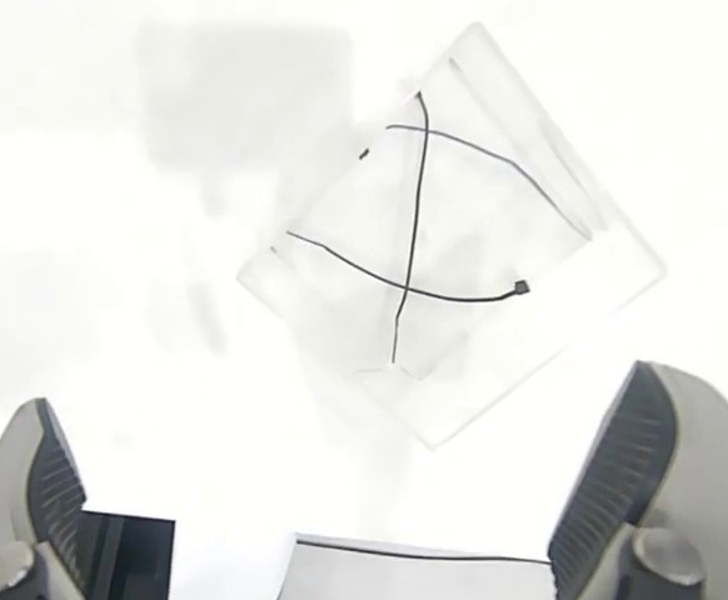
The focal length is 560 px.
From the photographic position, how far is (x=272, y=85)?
188 millimetres

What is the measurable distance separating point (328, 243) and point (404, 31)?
7.1 centimetres

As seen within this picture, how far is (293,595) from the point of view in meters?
1.165

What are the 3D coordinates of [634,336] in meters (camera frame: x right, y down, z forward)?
(0.107, 0.017, 0.232)

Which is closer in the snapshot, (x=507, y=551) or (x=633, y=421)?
(x=633, y=421)

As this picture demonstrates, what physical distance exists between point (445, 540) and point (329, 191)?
0.175 m

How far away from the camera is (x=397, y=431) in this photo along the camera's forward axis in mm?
238

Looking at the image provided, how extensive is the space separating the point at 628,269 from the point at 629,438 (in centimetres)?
14.4

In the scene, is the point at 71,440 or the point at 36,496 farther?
the point at 71,440

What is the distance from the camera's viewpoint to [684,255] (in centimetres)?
22.2

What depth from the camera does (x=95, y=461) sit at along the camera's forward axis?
9.13 inches

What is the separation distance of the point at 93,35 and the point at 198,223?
0.212 ft

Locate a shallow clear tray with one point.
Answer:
(338, 310)

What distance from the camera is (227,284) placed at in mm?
210

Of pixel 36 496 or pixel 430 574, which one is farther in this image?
pixel 430 574

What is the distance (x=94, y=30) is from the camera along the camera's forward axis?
0.585 feet

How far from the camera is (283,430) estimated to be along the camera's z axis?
0.234 meters

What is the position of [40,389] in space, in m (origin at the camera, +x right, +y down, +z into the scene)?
(-0.135, 0.038, 0.218)

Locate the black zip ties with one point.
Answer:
(408,284)
